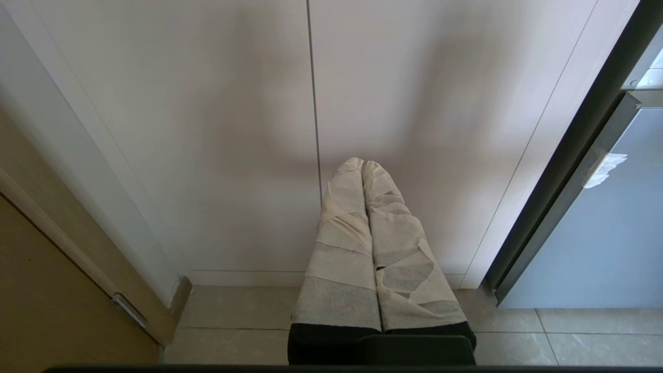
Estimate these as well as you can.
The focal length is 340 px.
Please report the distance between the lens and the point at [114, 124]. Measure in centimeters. 64.9 cm
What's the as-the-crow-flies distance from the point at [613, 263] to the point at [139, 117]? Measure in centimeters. 117.9 cm
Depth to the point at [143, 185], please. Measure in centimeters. 76.5 cm
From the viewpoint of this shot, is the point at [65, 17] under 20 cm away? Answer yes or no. no
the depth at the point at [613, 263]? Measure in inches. 34.6 in
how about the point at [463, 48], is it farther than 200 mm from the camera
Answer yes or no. yes
